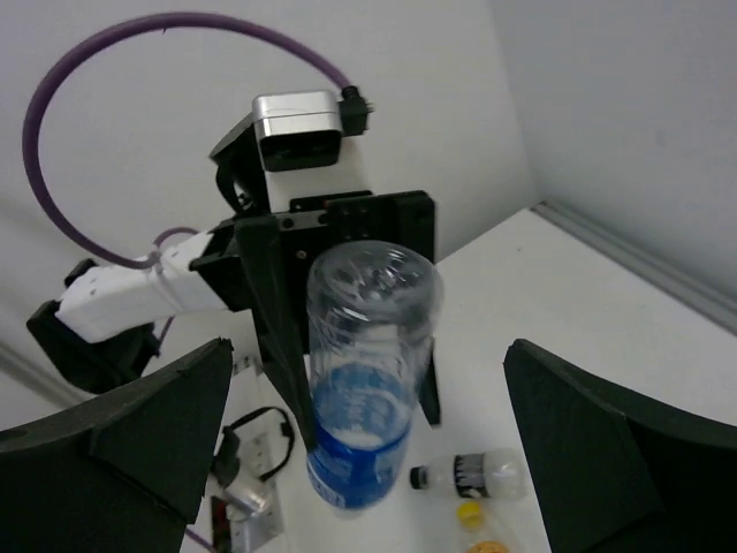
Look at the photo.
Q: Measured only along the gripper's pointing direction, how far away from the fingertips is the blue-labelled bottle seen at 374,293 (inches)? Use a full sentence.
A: The axial distance from the jaws to the blue-labelled bottle seen at 374,293 is 2 in.
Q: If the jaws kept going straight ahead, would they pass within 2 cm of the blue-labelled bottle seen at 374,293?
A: no
